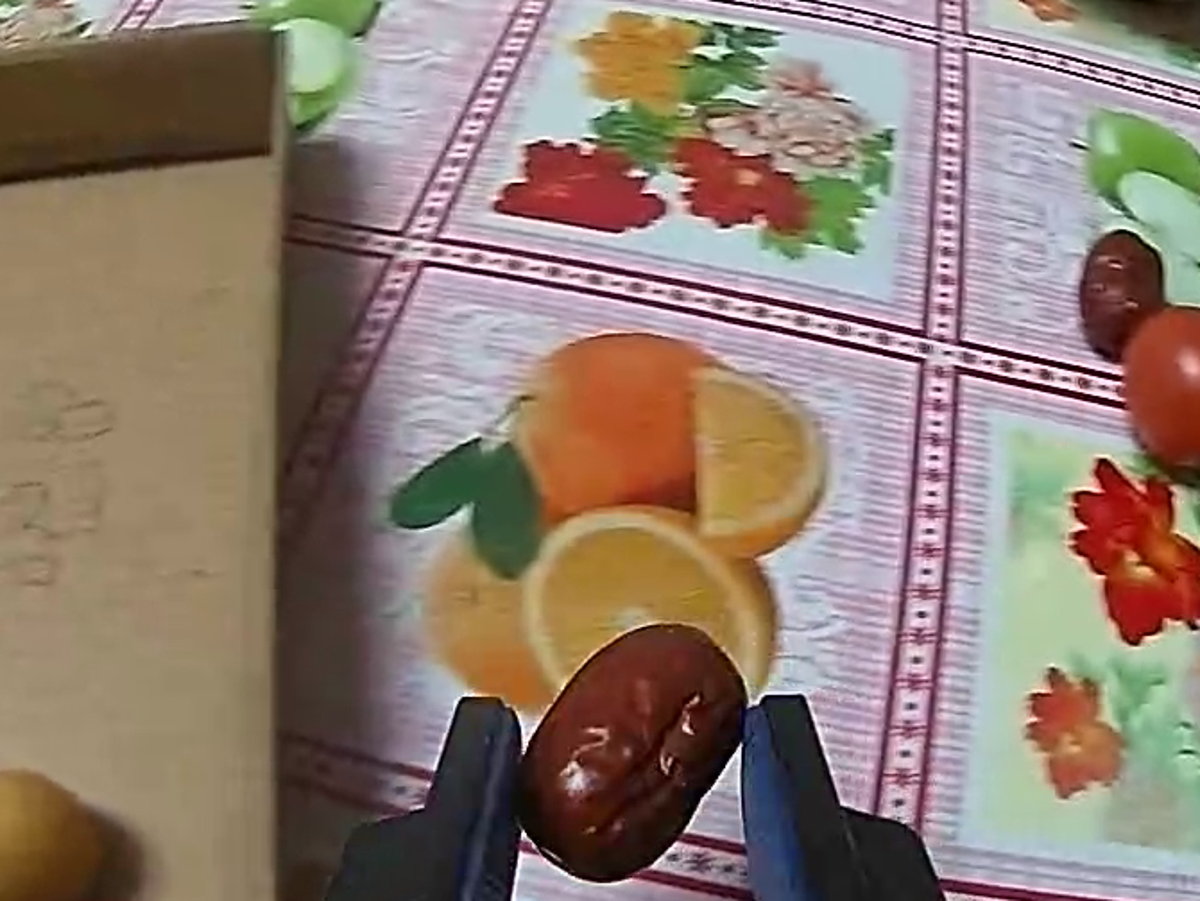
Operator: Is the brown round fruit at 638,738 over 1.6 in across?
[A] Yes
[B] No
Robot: [B]
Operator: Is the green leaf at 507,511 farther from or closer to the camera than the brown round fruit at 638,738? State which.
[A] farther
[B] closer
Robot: [A]
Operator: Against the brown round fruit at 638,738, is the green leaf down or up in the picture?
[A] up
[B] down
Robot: [A]
